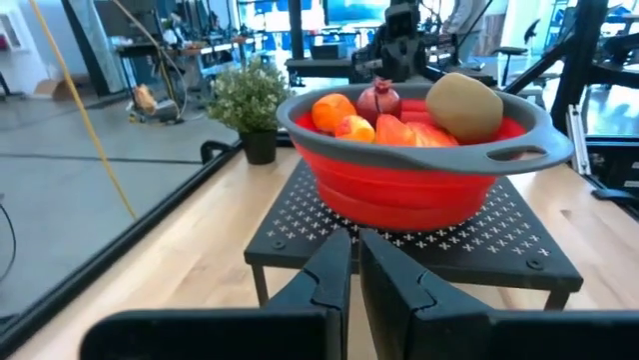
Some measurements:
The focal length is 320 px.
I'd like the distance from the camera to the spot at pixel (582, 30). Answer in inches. around 24.2 inches
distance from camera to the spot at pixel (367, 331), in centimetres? around 33.3 centimetres
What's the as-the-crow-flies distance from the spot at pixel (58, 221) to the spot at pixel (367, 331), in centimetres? around 280.1 centimetres
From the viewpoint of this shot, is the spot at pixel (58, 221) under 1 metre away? nope
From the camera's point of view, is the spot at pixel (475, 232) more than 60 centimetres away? nope
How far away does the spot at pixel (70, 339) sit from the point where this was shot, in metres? around 0.340 metres
